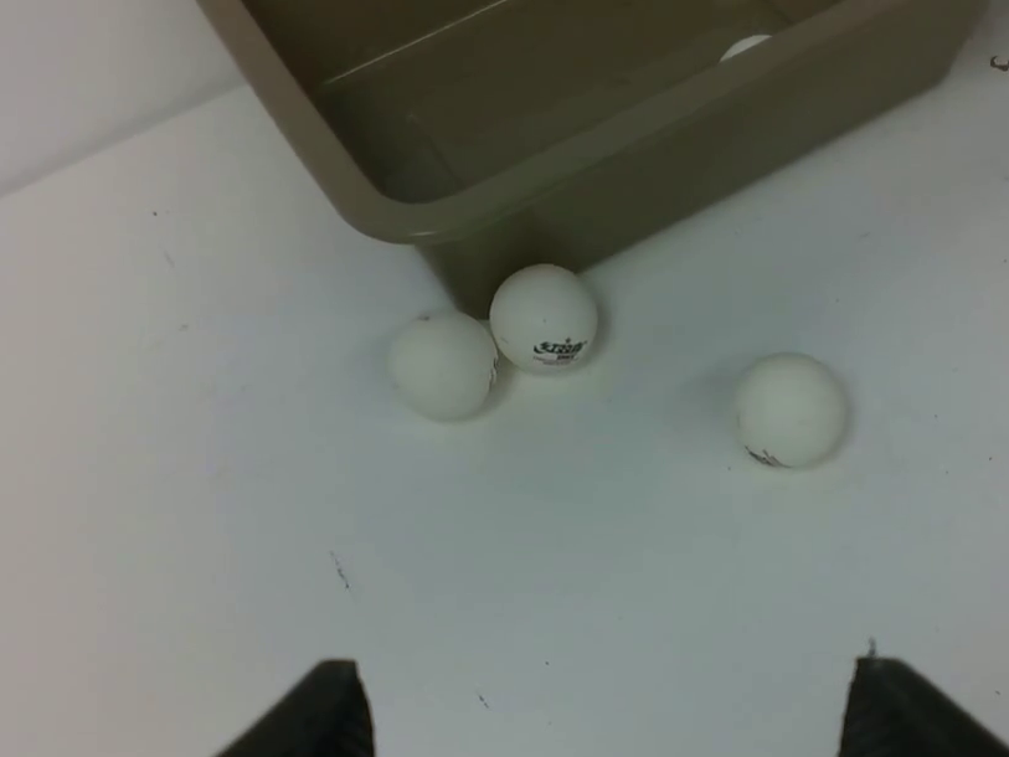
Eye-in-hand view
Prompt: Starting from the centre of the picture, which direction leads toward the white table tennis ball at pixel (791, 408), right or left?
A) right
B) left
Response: A)

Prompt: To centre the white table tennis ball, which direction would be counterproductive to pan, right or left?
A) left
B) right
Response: A)

